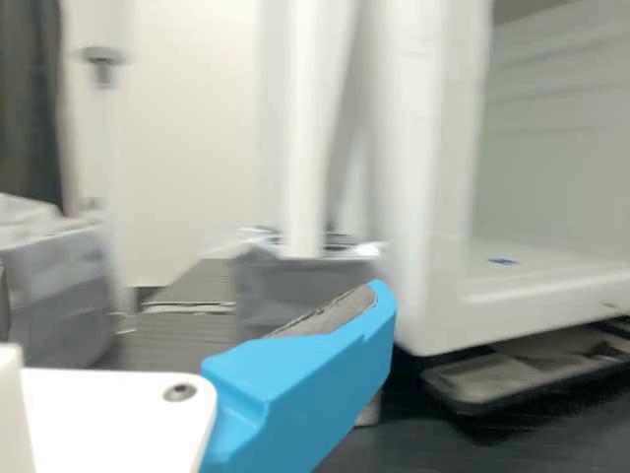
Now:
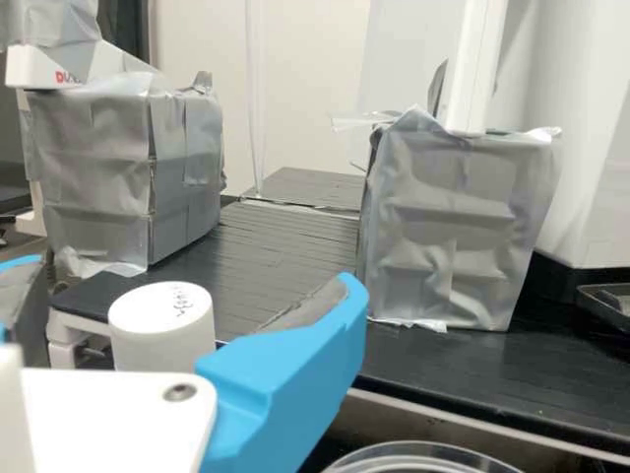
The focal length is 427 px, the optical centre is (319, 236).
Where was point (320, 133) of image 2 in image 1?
[240, 219]
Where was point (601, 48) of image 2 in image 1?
[405, 175]
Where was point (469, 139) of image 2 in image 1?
[303, 262]
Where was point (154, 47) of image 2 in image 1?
[65, 153]
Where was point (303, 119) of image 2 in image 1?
[222, 208]
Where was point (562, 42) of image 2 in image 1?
[381, 168]
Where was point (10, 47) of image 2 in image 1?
out of view
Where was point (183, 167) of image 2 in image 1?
[62, 301]
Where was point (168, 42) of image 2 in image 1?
[80, 148]
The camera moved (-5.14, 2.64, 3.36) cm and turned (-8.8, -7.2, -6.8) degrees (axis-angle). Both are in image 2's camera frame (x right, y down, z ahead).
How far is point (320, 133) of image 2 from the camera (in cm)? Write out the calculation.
Match in image 1: (240, 219)
Lens distortion: small
Corrected for the turn = (240, 219) rotated by (8.8, 7.2, 6.8) degrees = (300, 147)
Shift in x = 300 − 320 = -20 px
Pixels from centre = 300 − 319 = -19 px
Depth = (focal length × move right − pixels from centre × move ahead) / shift = (427 × (-5.14) − (-19) × 3.36) / (-20) = (-2194.78 − (-63.84)) / (-20) = -2130.94 / (-20) = 106.5 cm
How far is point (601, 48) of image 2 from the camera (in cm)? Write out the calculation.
Match in image 1: (405, 175)
Lens distortion: small
Corrected for the turn = (405, 175) rotated by (8.8, 7.2, 6.8) degrees = (478, 117)
Shift in x = 478 − 601 = -123 px
Pixels from centre = 478 − 319 = 159 px
Depth = (focal length × move right − pixels from centre × move ahead) / shift = (427 × (-5.14) − 159 × 3.36) / (-123) = (-2194.78 − 534.24) / (-123) = -2729.02 / (-123) = 22.2 cm
